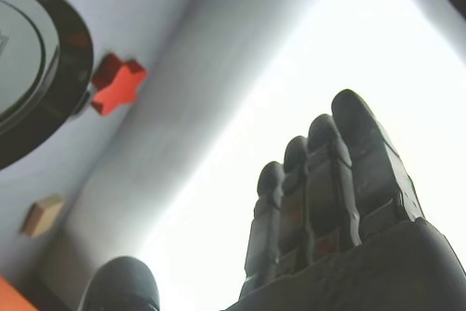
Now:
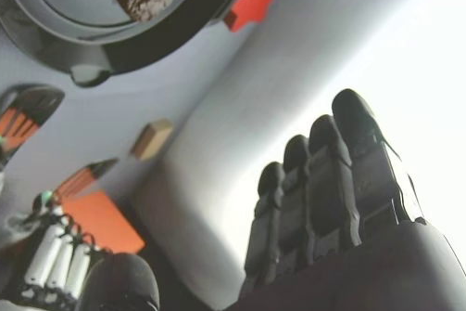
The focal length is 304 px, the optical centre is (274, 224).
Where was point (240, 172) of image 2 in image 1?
[145, 233]
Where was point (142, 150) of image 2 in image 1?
[33, 228]
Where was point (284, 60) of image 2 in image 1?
[168, 130]
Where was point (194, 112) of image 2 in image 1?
[88, 182]
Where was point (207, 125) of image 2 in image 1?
[103, 193]
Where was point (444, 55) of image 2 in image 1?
[303, 120]
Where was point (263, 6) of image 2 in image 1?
[131, 91]
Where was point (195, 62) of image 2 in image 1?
[74, 143]
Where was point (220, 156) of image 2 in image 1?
[123, 220]
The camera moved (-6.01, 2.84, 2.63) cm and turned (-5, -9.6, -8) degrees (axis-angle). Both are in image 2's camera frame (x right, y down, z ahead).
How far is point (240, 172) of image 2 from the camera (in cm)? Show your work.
Match in image 1: (145, 233)
Lens distortion: small
Corrected for the turn = (145, 233) rotated by (5, 9.6, 8) degrees = (203, 193)
Shift in x = 203 - 240 = -37 px
Pixels from centre = 203 - 274 = -71 px
Depth = (focal length * move right - pixels from centre * move ahead) / shift = (304 * (-6.01) - (-71) * 2.63) / (-37) = (-1827.04 - (-186.73)) / (-37) = -1640.31 / (-37) = 44.3 cm
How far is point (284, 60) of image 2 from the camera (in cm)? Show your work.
Match in image 1: (168, 130)
Lens distortion: small
Corrected for the turn = (168, 130) rotated by (5, 9.6, 8) degrees = (235, 94)
Shift in x = 235 - 284 = -49 px
Pixels from centre = 235 - 274 = -39 px
Depth = (focal length * move right - pixels from centre * move ahead) / shift = (304 * (-6.01) - (-39) * 2.63) / (-49) = (-1827.04 - (-102.57)) / (-49) = -1724.47 / (-49) = 35.2 cm
